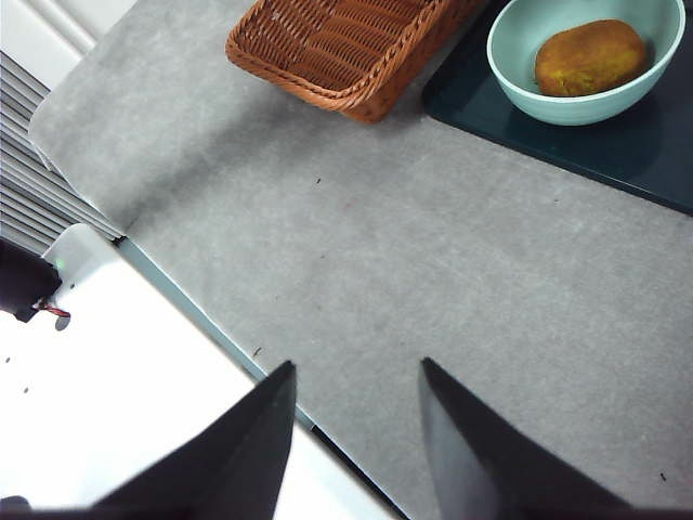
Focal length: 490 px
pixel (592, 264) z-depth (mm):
316
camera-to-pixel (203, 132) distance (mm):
524
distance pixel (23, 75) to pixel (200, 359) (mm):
1287
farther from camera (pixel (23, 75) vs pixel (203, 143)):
pixel (23, 75)
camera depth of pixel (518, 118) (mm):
381
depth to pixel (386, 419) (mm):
324
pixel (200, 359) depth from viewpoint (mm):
400
